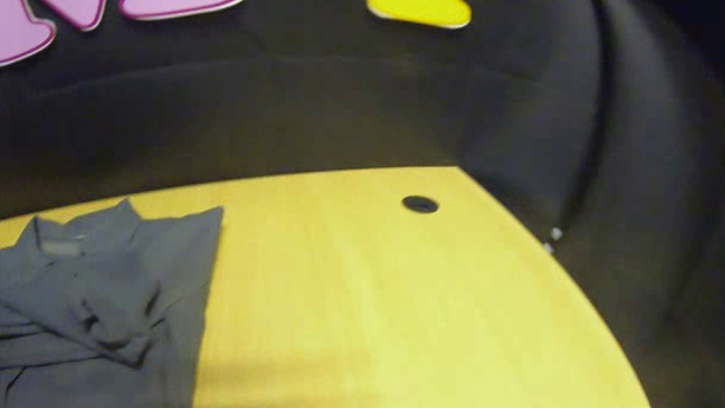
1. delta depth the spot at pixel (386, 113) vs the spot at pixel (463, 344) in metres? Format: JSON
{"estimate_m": 0.299}
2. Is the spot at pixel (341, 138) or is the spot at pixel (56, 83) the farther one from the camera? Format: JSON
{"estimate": "spot at pixel (341, 138)"}
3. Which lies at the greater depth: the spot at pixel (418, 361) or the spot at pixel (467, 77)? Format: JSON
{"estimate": "spot at pixel (467, 77)"}
